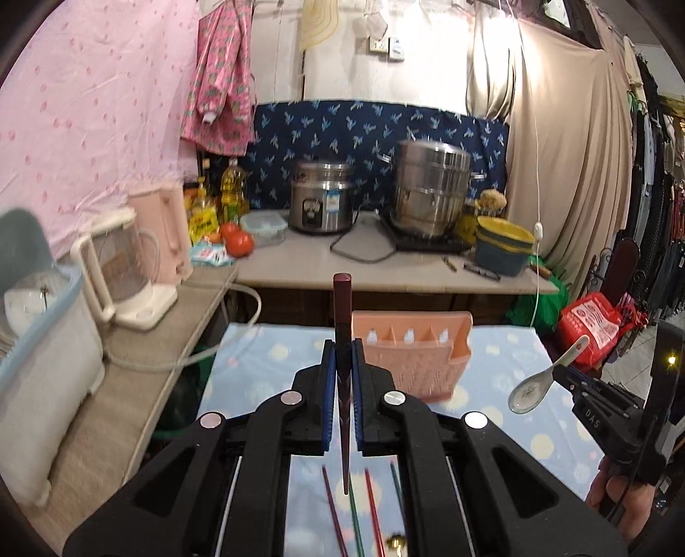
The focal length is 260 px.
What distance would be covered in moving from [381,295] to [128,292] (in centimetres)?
68.4

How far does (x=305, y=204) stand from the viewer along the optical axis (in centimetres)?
86.6

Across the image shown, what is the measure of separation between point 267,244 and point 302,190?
0.219 meters

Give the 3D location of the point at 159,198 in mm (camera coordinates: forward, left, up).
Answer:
(446, 394, 171)

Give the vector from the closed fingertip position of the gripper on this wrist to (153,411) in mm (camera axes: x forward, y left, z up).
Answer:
(139, 271, -156)

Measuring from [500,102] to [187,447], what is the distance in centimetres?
142.7

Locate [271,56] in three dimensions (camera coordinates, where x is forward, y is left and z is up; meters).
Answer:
(0.870, 0.334, 1.036)

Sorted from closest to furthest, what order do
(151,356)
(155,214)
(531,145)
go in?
1. (151,356)
2. (155,214)
3. (531,145)

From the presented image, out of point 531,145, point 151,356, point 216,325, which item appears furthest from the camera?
point 531,145

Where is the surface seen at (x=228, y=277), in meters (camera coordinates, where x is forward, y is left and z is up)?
(0.608, 0.282, 0.003)

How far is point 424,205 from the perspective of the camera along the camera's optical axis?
78.8 cm

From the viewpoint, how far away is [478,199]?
967 mm

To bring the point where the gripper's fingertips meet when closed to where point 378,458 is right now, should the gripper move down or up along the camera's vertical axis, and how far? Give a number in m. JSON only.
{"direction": "down", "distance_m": 0.219}

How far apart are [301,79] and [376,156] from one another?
51.5 cm

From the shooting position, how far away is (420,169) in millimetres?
743

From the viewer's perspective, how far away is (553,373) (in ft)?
0.650

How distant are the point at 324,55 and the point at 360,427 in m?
1.351

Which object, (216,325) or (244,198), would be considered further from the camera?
(244,198)

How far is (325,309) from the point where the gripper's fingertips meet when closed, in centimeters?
72.6

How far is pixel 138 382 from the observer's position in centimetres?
30.3

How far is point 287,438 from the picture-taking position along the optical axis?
6.1cm

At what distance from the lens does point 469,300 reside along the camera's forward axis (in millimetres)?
863

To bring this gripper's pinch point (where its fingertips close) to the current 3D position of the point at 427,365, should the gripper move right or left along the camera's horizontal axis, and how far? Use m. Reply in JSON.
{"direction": "right", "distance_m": 0.120}

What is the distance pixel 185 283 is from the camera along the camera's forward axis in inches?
22.24

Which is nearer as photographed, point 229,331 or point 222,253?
point 229,331

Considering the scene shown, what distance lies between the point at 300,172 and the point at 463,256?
2.115 feet
